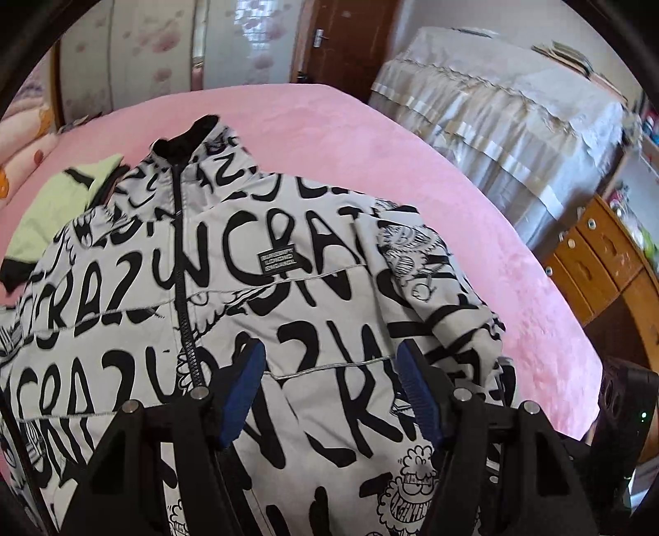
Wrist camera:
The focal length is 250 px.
Q: Which one is less deep in the scene, the spot at pixel (511, 325) or the pink bed at (370, 139)?
A: The spot at pixel (511, 325).
Q: Along the viewing direction, how far away is the white jacket at (255, 264)? Round it.
A: 29 cm.
Q: How far does the camera sit from the spot at pixel (470, 475)? Round it.
A: 4 cm.
Q: Guess how far the spot at pixel (459, 247) is from the lens. Round it.
A: 37 cm.
Q: Estimate the true distance between the spot at pixel (390, 173) and the white jacket at (255, 264). Round it.
A: 35 cm.
Q: In terms of distance from the camera, does the spot at pixel (390, 173) exceed the spot at pixel (491, 91)?
A: Nope.
Q: From where the camera is, is the spot at pixel (509, 341) the more distant one compared to the spot at pixel (397, 427)?
A: Yep.
